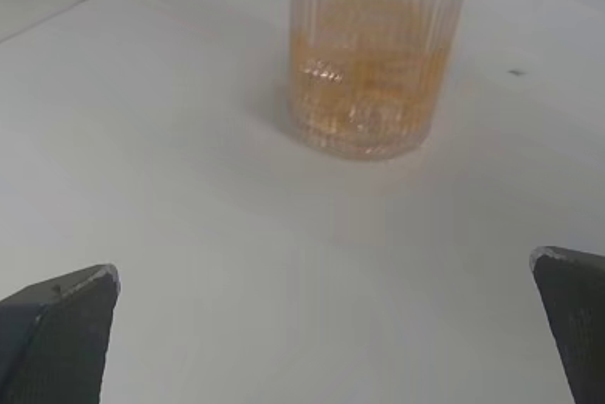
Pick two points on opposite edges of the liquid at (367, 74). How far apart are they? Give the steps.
Actual span: about 6.3 cm
Endpoints: (291, 74), (443, 74)
Span in pixels = 443 - 291 = 152 px
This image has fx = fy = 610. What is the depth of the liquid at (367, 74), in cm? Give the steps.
Depth = focal length * actual span / span in pixels = 610 * 6.3 / 152 = 25.3 cm
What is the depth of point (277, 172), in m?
0.255
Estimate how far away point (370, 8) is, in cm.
22.1
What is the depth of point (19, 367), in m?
0.065
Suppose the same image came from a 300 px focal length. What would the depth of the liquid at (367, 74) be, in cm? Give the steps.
Depth = focal length * actual span / span in pixels = 300 * 6.3 / 152 = 12.4 cm
